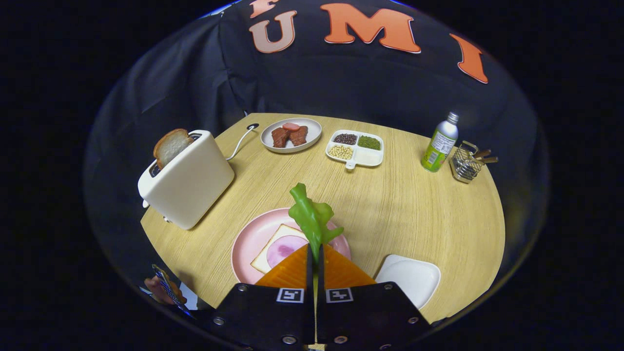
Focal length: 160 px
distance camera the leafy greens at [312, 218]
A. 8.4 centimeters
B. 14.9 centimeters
B
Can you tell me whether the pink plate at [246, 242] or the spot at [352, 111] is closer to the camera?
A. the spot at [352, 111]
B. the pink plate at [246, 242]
B
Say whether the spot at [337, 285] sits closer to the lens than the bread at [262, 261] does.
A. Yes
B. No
A
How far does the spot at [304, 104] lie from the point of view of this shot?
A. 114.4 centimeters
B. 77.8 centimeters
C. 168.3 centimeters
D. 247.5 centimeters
B
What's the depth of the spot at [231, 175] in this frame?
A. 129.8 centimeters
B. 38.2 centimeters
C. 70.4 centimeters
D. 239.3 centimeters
B
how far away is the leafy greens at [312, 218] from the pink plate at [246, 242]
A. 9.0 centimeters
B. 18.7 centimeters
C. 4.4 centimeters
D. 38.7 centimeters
B
